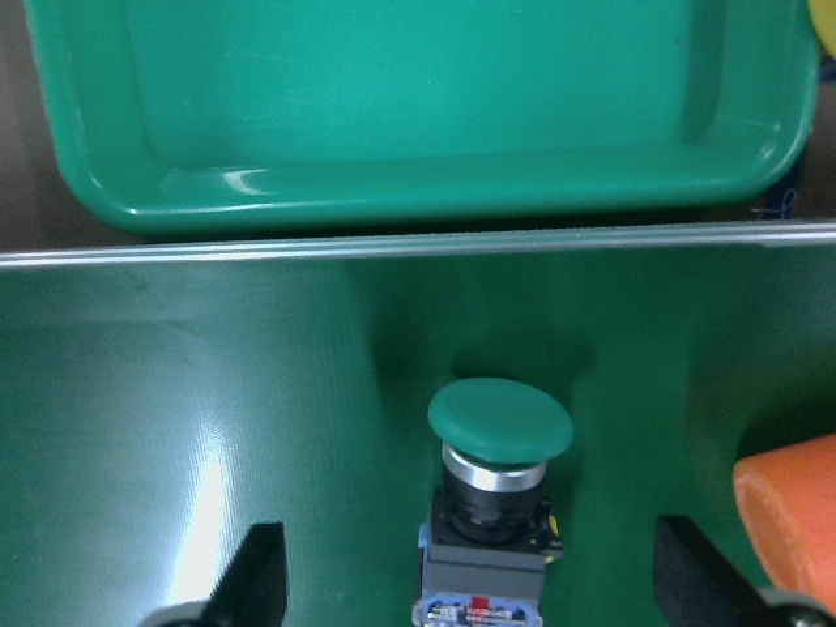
What's the left-right, up-down, front-back correction to get the jaws on the domed green cap at column 500, row 421?
A) right by 0.4 in, up by 1.1 in, forward by 0.2 in
B) right by 0.4 in, down by 1.1 in, forward by 0.2 in
A) right by 0.4 in, up by 1.1 in, forward by 0.2 in
Determine whether the smooth orange cylinder at column 785, row 486 is positioned to the right of the gripper in the frame.
A) No
B) Yes
B) Yes
In the wrist camera image, does the gripper need to move up or down to point straight at the smooth orange cylinder at column 785, row 486?
A) up
B) down
A) up
